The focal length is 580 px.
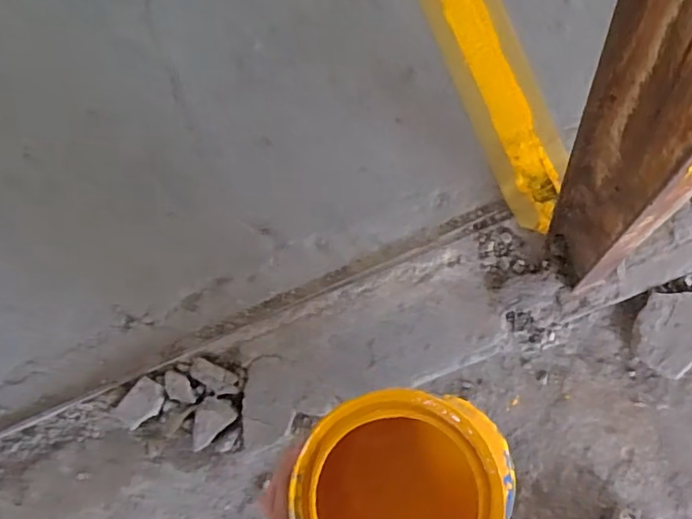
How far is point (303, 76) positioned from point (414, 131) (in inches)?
10.12

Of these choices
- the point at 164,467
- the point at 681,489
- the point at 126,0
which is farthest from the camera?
the point at 126,0

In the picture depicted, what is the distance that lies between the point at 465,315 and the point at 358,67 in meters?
0.560

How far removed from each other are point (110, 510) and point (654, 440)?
3.732ft

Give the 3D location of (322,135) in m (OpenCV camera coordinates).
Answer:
(-0.033, -0.248, 1.289)

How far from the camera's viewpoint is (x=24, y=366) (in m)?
1.399

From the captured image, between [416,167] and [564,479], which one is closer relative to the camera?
[564,479]

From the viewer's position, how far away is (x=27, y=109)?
1571mm

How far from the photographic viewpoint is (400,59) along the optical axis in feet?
4.137

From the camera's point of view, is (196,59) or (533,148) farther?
(196,59)

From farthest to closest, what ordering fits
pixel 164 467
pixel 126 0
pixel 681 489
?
pixel 126 0 → pixel 164 467 → pixel 681 489

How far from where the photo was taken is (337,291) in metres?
1.199

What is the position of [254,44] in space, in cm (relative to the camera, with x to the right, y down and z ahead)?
(-16.9, -42.9, 134.0)

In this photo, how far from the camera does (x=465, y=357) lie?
1.121 metres

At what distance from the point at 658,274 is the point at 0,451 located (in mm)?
1443

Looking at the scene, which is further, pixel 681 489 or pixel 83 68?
pixel 83 68

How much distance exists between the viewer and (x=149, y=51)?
1456 millimetres

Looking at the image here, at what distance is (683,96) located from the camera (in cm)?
40.9

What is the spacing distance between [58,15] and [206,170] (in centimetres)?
57.1

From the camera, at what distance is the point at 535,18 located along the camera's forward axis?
119.5 cm

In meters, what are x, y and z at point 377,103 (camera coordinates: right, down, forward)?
(0.080, -0.313, 1.270)

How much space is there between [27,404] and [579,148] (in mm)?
1286

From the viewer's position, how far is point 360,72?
1.283 m
